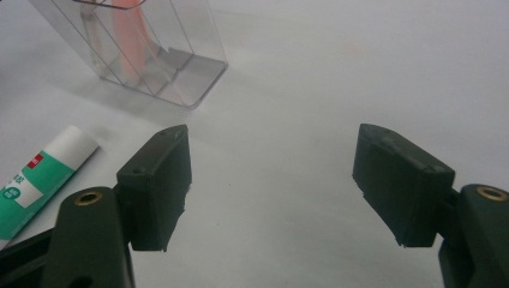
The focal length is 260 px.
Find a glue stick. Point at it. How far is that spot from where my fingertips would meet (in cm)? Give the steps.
Where the fingertips would meet: at (274, 159), depth ≈ 11.2 cm
Glue stick: at (42, 180), depth ≈ 17.5 cm
Forward = object depth - fingertip depth = 17.5 - 11.2 = 6.3 cm
Right of the fingertips ≈ -15.2 cm
Down from the fingertips ≈ 1.8 cm
Straight-line distance = sqrt(forward^2 + right^2 + down^2) = sqrt(6.3^2 + (-15.2)^2 + 1.8^2) = 16.6 cm
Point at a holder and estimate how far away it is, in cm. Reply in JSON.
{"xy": [149, 54], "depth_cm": 16.8}
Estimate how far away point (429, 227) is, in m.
0.07
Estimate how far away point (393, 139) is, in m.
0.09
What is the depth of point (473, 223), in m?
0.06
